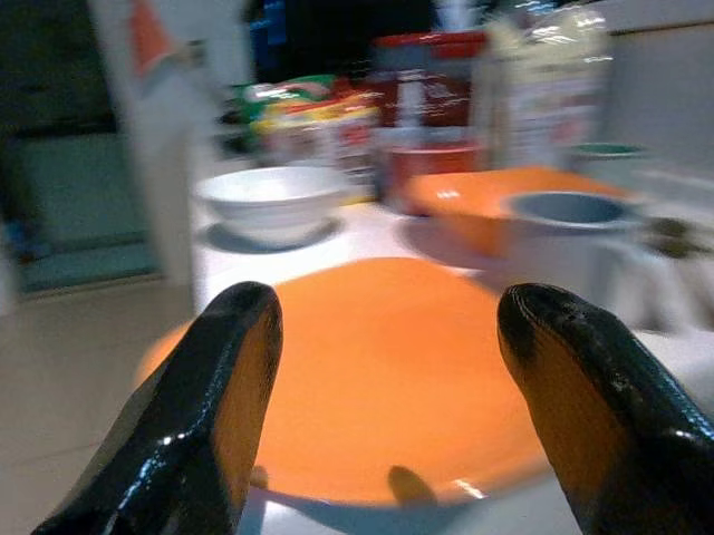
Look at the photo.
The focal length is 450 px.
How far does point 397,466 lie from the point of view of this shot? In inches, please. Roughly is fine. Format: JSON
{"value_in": 7}

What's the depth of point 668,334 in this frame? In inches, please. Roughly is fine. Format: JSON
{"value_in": 11}

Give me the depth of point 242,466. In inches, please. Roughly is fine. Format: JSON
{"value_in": 3}

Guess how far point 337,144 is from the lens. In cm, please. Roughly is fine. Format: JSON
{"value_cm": 56}

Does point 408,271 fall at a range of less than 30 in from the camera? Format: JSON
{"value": true}

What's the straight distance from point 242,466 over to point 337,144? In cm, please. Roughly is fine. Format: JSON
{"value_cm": 52}

